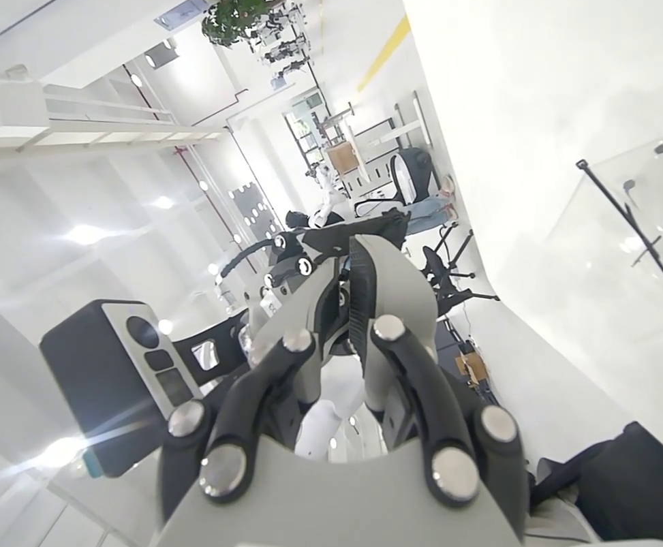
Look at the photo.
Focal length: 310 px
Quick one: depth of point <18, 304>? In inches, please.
Roughly 157.0 inches.
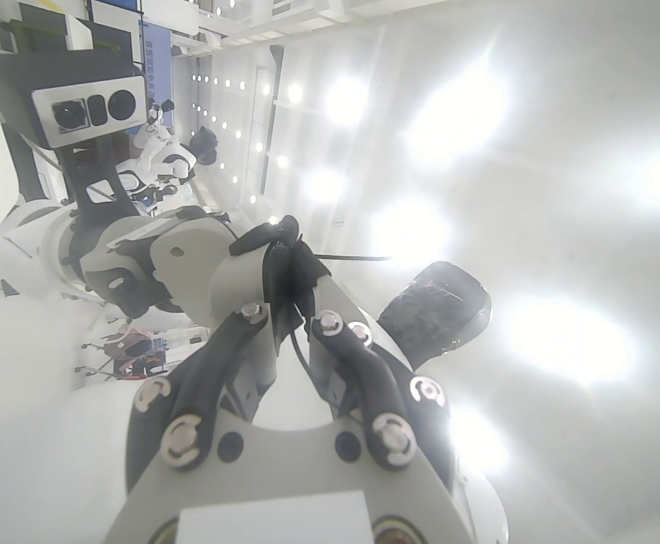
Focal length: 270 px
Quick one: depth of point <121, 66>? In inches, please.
Roughly 5.1 inches.
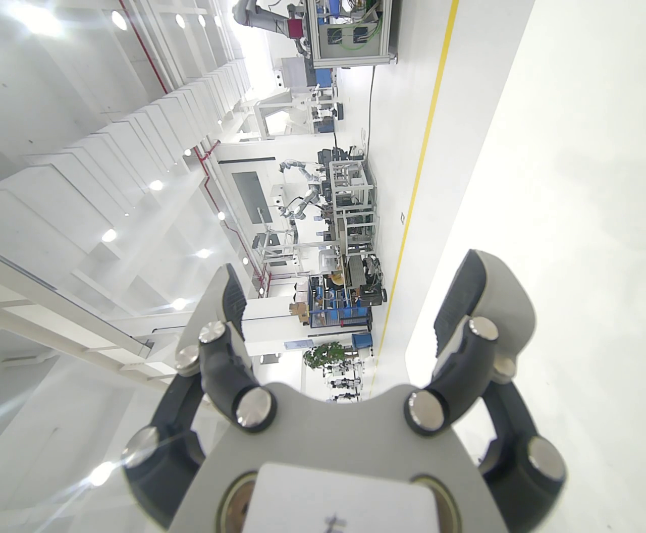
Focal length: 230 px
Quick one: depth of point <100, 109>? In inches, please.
Roughly 129.7 inches.
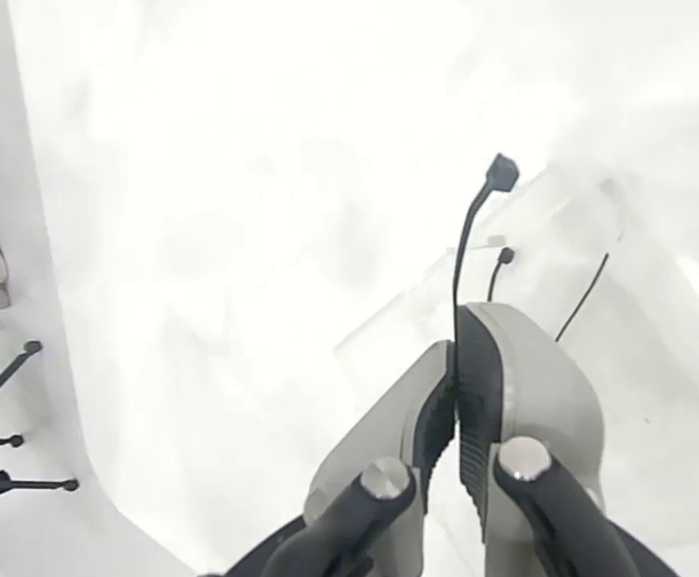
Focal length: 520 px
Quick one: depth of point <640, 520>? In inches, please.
Roughly 5.8 inches.
